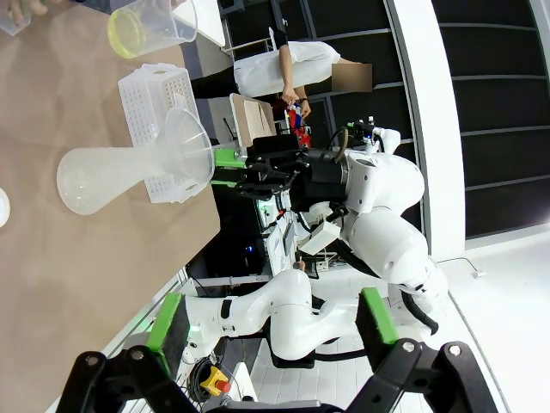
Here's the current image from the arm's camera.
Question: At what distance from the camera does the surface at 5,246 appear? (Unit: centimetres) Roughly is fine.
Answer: 27 centimetres

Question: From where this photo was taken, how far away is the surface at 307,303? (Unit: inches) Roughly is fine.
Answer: 30 inches

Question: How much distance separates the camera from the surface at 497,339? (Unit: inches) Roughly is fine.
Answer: 99 inches

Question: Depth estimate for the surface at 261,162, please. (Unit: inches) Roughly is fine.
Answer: 15 inches

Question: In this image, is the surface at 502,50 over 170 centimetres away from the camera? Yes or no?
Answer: Yes

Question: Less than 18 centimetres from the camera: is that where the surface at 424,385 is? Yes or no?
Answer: Yes

